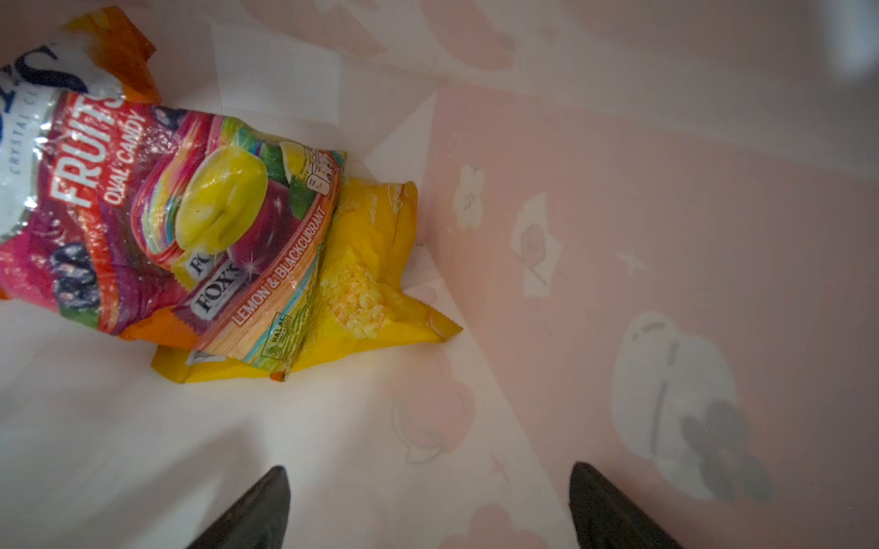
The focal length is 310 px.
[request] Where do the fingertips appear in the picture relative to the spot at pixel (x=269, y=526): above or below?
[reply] above
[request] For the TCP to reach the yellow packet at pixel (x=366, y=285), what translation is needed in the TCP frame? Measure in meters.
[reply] left by 0.031, up by 0.018, forward by 0.094
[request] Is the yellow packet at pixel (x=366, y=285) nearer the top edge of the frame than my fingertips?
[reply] yes
